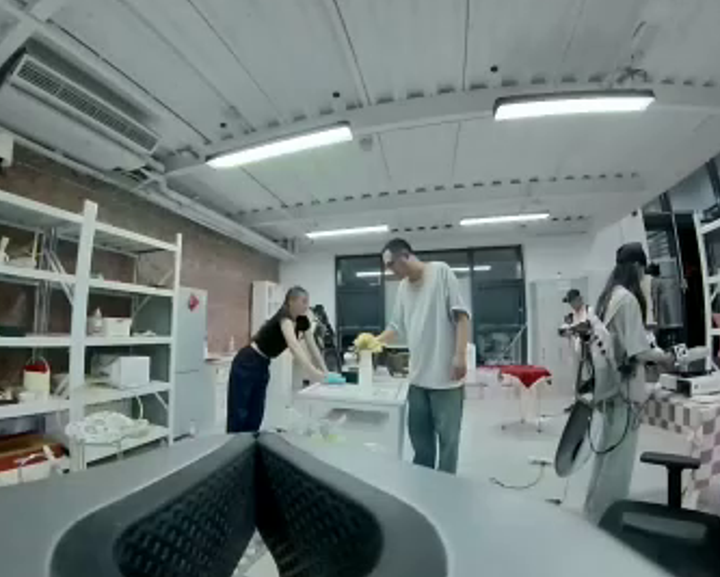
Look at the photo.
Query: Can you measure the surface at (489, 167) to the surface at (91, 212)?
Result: 13.0 ft
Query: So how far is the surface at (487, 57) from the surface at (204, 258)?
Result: 12.5 ft
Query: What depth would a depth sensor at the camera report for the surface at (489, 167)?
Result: 12.1 ft
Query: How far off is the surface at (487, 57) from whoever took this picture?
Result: 6.5 ft
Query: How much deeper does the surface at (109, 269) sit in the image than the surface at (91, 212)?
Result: 2.5 ft
